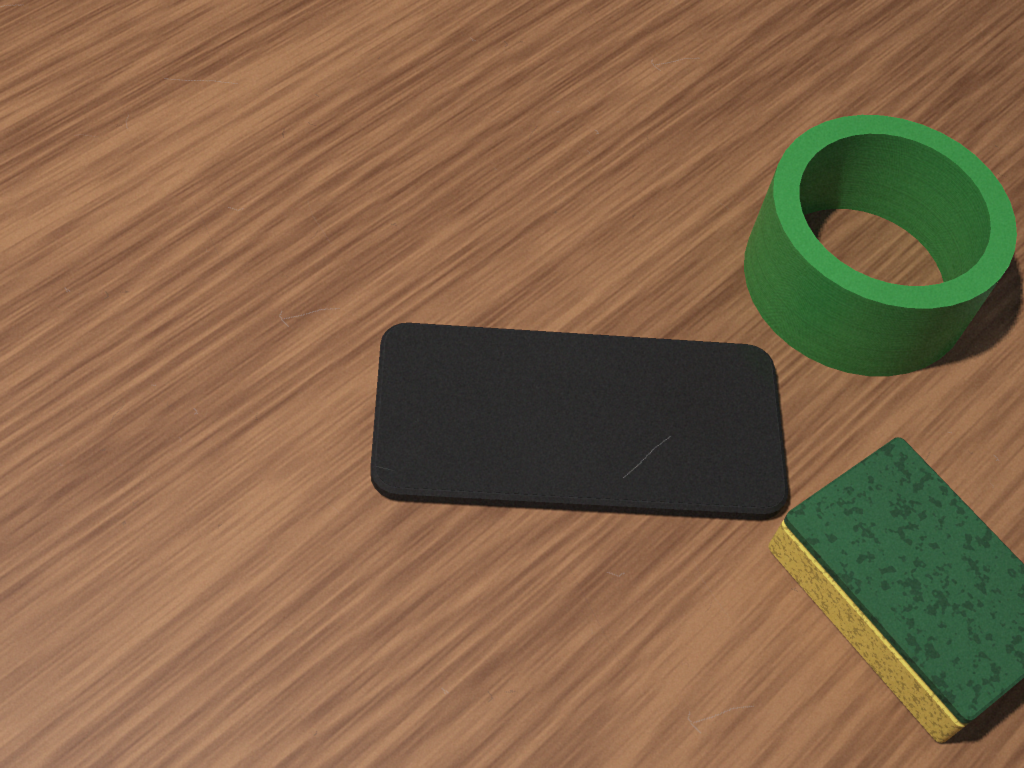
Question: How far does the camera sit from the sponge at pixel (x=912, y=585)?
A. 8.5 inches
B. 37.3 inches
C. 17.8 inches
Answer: C. 17.8 inches

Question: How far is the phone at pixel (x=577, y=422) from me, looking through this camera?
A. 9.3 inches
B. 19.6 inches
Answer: B. 19.6 inches

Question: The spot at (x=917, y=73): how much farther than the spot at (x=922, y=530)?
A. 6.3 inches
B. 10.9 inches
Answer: A. 6.3 inches

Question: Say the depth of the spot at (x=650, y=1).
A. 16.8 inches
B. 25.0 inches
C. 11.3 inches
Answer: B. 25.0 inches

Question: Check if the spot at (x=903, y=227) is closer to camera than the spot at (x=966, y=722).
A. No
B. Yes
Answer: A. No

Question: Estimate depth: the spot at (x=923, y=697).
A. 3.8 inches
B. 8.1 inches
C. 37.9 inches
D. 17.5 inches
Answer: D. 17.5 inches

